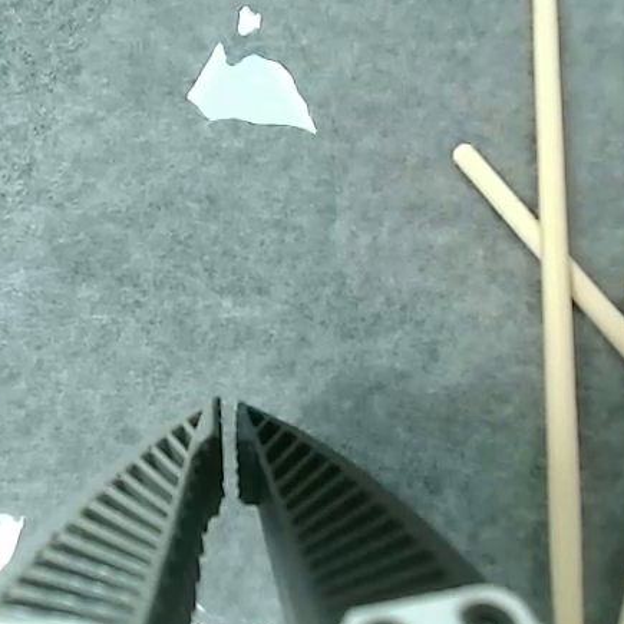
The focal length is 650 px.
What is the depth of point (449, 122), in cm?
15.1
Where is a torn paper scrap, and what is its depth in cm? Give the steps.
Location: (254, 89)
Opposite edges: (250, 122), (258, 56)
Apparent span = sqrt((258 - 250)^2 + (122 - 56)^2) = 66 px
True span: about 1.7 cm
Depth = focal length * true span / apparent span = 650 * 1.7 / 66 = 16.7 cm
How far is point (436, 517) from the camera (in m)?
0.135
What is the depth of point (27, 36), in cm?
17.7
